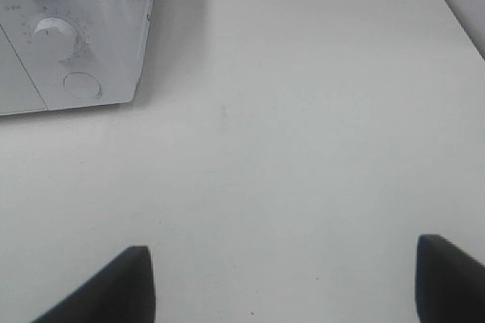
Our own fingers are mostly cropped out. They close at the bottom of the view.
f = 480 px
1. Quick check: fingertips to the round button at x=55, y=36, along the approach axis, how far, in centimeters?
about 36.0 cm
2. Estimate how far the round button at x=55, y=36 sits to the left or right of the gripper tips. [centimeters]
20.2 cm to the left
